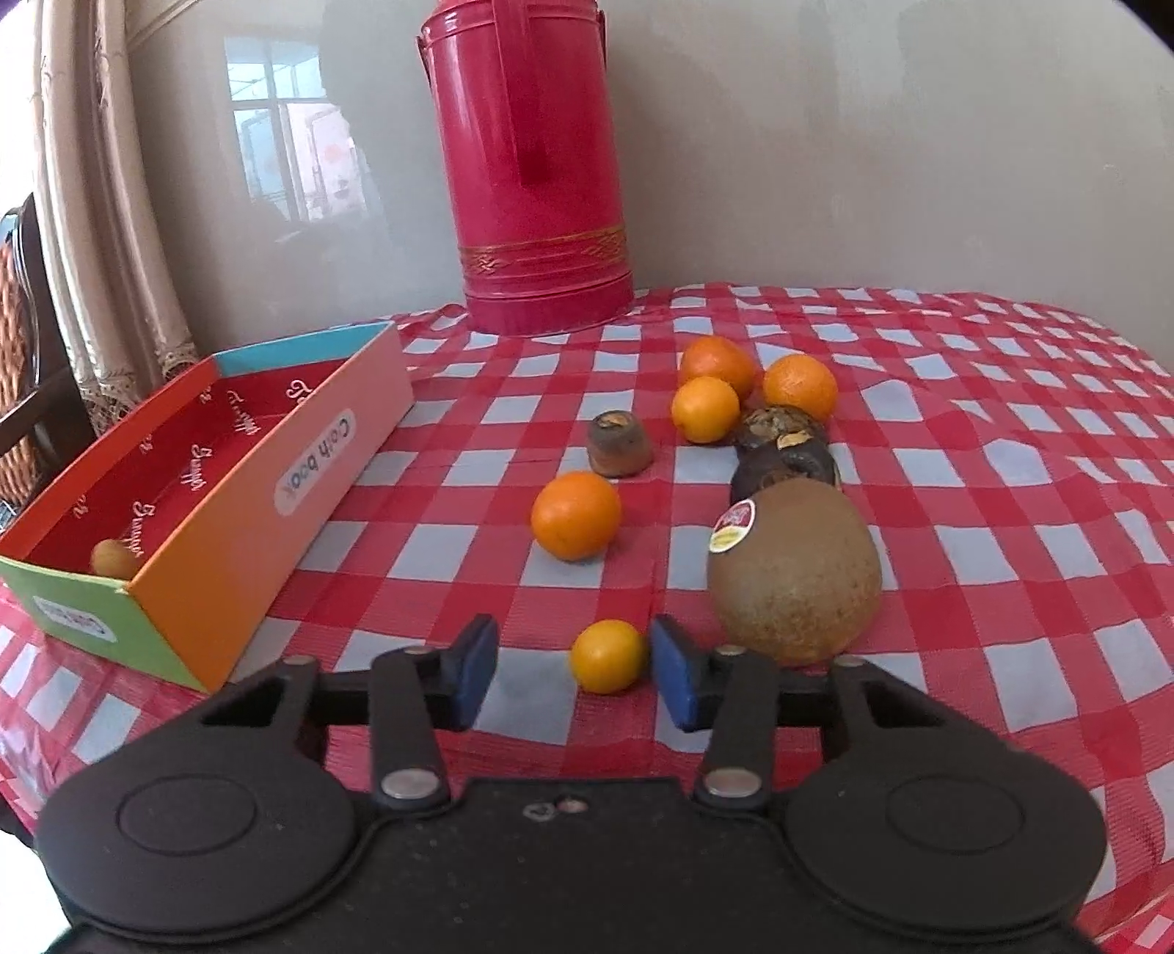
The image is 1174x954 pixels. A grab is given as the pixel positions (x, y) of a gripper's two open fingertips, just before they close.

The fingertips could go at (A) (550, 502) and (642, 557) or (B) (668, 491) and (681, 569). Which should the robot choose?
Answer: A

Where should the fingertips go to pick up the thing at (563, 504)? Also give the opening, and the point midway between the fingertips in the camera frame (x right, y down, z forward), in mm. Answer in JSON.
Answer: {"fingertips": [[506, 547], [650, 525]], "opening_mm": 55, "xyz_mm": [2, 14, 204]}

